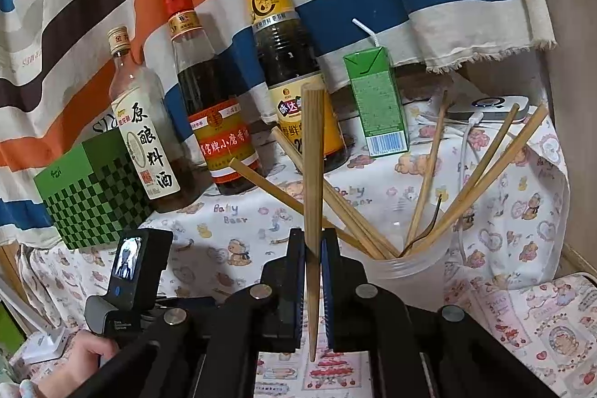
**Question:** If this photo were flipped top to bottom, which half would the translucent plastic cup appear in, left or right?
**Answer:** Right

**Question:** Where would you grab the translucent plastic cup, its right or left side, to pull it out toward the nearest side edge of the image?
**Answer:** Right

